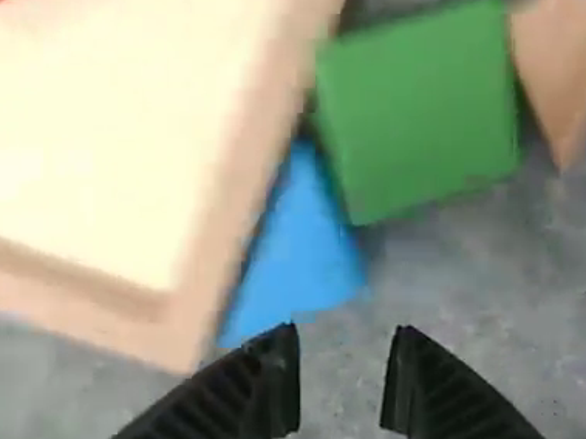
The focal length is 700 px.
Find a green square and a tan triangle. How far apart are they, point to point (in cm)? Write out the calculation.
Green square: at (413, 116), depth ≈ 13.2 cm
Tan triangle: at (575, 31), depth ≈ 12.8 cm
Gap in the image plane ≈ 3.2 cm
Depth gap = 13.2 - 12.8 = 0.4 cm
Total distance = sqrt(gap in the image plane^2 + depth gap^2) = sqrt(3.2^2 + 0.4^2) = 3.2 cm
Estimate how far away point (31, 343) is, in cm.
15.8
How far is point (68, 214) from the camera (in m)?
0.146
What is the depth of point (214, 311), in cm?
14.4
